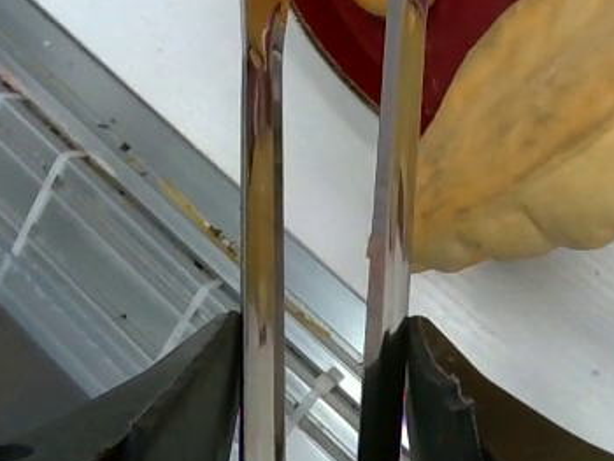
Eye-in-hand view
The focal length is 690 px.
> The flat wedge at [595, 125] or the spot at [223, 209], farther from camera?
the spot at [223, 209]
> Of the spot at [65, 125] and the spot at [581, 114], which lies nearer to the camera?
the spot at [581, 114]
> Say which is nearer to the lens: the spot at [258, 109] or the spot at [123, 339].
the spot at [258, 109]
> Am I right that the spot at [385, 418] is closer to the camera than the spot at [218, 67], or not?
yep
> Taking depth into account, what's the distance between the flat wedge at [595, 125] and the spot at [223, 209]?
about 7.4 inches
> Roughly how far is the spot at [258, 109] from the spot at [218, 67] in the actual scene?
about 6.8 inches
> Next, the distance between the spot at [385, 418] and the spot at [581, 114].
about 3.8 inches
